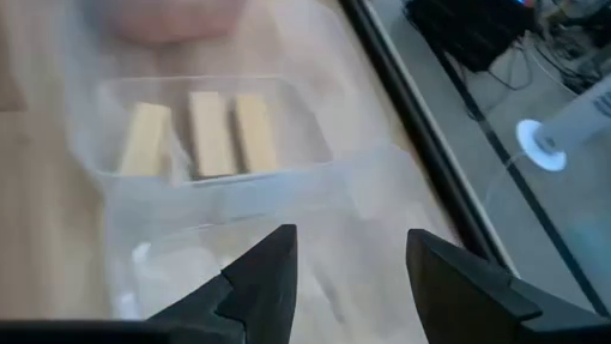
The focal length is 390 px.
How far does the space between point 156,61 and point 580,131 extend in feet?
6.536

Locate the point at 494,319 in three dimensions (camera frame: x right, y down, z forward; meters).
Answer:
(0.030, 0.024, 0.061)

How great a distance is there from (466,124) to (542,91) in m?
0.772

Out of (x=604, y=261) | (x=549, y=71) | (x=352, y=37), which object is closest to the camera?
(x=352, y=37)

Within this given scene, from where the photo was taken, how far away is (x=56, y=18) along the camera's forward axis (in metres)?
0.325

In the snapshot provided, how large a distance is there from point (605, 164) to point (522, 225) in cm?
88.8

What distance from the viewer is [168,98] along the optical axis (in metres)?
0.325

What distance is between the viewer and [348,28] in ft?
1.475

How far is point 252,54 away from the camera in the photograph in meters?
0.380

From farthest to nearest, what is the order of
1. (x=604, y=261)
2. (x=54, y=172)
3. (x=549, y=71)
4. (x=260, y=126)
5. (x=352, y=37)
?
(x=549, y=71), (x=604, y=261), (x=352, y=37), (x=260, y=126), (x=54, y=172)

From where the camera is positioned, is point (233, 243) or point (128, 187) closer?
point (128, 187)

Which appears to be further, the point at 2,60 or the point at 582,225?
the point at 582,225

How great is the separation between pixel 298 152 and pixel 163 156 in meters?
0.113

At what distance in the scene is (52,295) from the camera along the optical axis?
234mm

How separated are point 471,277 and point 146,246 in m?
0.239

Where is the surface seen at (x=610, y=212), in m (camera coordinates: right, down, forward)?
(1.547, 0.206, 1.903)

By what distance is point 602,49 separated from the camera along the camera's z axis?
8.547 ft

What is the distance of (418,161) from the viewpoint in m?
0.388

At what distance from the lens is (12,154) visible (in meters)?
0.264

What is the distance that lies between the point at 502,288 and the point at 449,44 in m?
2.214

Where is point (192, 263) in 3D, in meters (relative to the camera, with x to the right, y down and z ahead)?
(-0.078, 0.062, 0.269)

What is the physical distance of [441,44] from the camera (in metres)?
2.067
